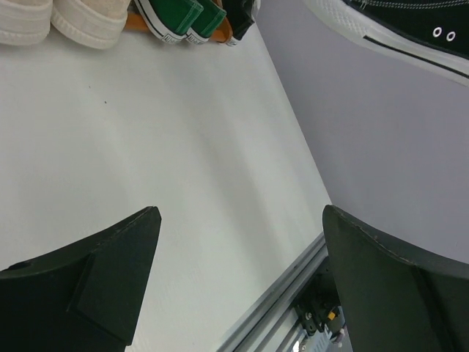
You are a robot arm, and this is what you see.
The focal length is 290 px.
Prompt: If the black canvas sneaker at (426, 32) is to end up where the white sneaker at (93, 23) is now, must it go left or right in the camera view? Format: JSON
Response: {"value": "left"}

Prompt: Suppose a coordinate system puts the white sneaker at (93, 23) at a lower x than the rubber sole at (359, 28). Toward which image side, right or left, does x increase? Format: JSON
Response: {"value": "right"}

